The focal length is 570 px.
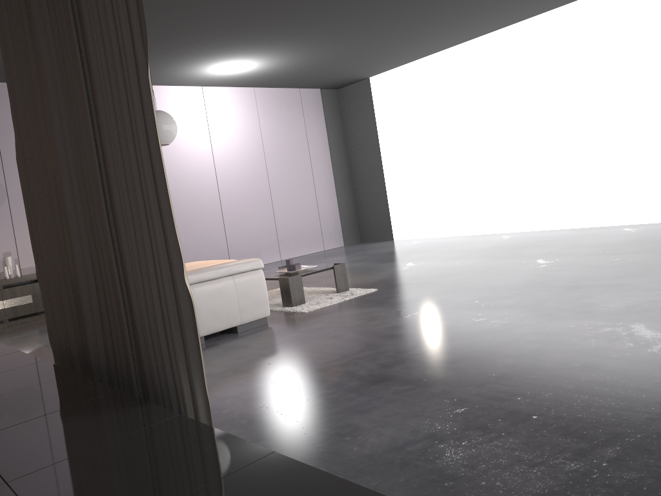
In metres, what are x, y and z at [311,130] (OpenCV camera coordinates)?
(-0.35, -1.65, 10.52)

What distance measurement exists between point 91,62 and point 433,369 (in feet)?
6.82

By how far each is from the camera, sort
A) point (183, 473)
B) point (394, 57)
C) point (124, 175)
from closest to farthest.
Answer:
point (183, 473), point (124, 175), point (394, 57)

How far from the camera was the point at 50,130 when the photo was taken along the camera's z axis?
285cm

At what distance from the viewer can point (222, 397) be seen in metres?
2.89

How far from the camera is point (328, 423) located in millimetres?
2331

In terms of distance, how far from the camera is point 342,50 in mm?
8185

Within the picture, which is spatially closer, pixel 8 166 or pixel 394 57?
pixel 8 166

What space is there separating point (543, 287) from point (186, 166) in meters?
6.04

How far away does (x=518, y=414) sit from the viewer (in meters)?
2.14

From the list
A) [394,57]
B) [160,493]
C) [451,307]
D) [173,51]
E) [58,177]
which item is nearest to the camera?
[160,493]

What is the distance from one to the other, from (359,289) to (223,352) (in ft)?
6.47

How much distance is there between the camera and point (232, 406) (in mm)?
2726

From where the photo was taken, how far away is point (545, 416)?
209 centimetres

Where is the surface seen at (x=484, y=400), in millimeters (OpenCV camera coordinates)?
(626, 736, 2325)

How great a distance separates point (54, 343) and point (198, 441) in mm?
2161

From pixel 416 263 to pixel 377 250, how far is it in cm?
228

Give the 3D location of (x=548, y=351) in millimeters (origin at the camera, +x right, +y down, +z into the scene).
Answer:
(1074, 650, 2819)

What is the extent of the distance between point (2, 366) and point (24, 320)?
4312mm

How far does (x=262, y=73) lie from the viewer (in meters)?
8.84

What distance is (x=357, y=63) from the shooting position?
9.16 m

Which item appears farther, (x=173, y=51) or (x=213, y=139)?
(x=213, y=139)

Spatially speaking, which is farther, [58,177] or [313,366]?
[313,366]
